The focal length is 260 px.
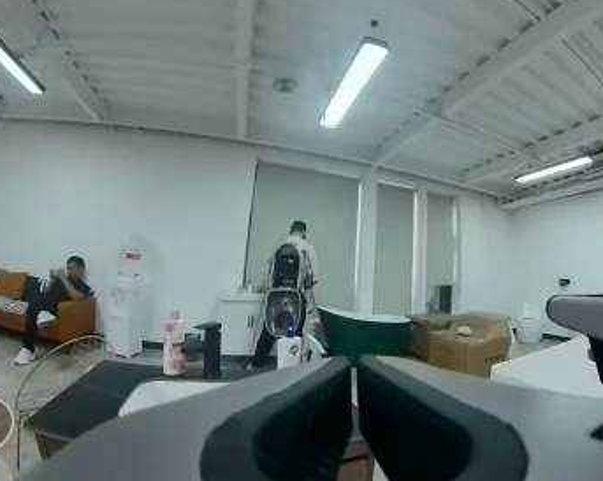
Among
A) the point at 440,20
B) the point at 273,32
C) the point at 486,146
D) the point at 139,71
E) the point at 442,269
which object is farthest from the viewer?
the point at 442,269

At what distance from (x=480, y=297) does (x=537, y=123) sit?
3.045 m

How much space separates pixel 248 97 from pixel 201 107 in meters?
0.693

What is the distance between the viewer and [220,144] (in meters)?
3.386

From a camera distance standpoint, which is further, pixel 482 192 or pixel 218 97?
pixel 482 192

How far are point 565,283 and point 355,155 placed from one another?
4.074 meters

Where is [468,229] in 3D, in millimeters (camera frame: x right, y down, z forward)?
(2871, -163, 4018)

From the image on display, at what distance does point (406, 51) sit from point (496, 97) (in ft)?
3.620

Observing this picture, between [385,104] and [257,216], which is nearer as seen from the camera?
[385,104]

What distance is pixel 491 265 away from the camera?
4.065 meters

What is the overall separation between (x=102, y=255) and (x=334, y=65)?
3323 millimetres

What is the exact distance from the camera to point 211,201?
332.1 centimetres

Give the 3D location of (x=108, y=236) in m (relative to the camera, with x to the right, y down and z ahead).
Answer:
(-2.374, -0.018, 2.986)

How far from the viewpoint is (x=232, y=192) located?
11.107 ft

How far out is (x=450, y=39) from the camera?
143.9 centimetres

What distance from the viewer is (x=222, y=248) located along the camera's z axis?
3.301 metres

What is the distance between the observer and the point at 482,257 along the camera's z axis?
158.79 inches

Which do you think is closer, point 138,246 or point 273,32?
point 273,32

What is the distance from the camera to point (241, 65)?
1867 mm

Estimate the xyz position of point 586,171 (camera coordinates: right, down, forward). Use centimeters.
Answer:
(421.3, -97.6, 252.1)

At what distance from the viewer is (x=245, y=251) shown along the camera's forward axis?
3359mm

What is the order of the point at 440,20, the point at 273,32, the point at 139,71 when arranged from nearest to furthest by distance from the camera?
the point at 440,20
the point at 273,32
the point at 139,71

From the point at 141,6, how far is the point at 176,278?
108.32 inches
